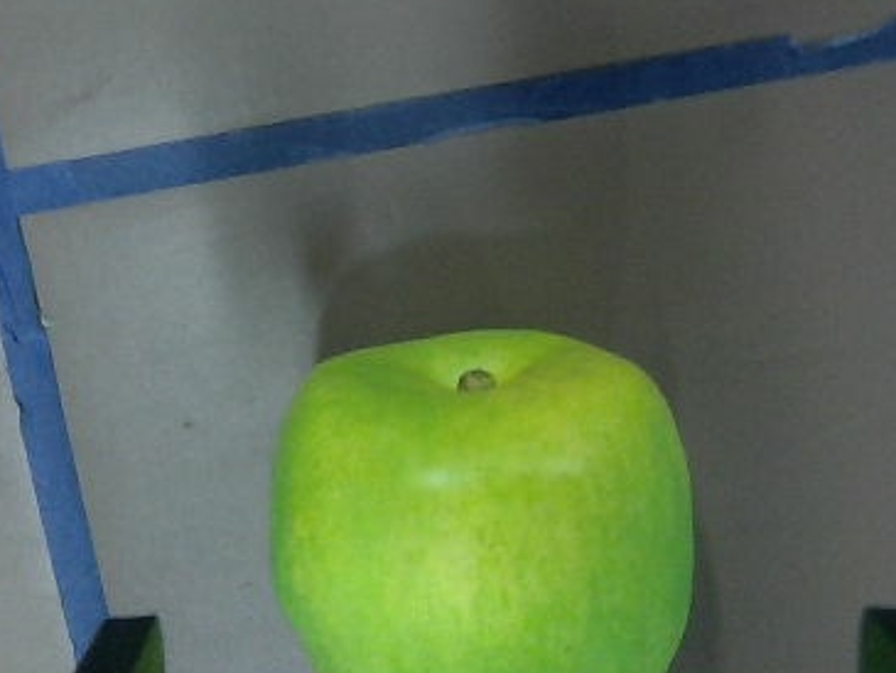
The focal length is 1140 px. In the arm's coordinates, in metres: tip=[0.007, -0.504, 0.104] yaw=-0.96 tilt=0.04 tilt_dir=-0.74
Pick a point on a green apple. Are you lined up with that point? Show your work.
Green apple: pixel (484, 509)
Going straight down, the gripper lands at: (489, 572)
Error right in the image ≈ 0.000 m
Error up in the image ≈ 0.010 m
Image right, in the arm's axes = (cos(yaw), sin(yaw)) = (cos(-0.96), sin(-0.96)) = (0.574, -0.819)
Image up, in the arm's axes = (-sin(yaw), cos(yaw)) = (0.819, 0.574)
Move = error right · image right + error up · image up = 0.000 · (0.574, -0.819) + 0.010 · (0.819, 0.574) = (0.008, 0.006) m
Goal = tip + move = (0.007, -0.504) + (0.008, 0.006) = (0.015, -0.498) m
Length of the move = √(0.008² + 0.006²) = 0.010 m
Lined up (within 0.02 m)? 0.010 < 0.02, so yes
